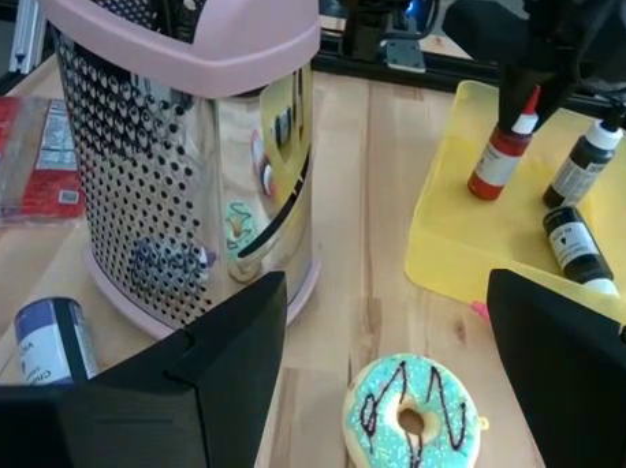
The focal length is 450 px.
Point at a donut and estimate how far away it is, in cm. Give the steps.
Position in the image: (405, 384)
Edge pixels: (343, 410), (476, 410)
Span in pixels = 476 − 343 = 133 px
Physical span ≈ 7.8 cm
Distance = focal length × physical span ÷ span in pixels = 450 × 7.8 ÷ 133 = 26.4 cm
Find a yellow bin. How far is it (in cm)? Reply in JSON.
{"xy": [477, 231], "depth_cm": 41.8}
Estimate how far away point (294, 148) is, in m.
0.23
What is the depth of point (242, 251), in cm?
22.9
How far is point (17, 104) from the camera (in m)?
0.41
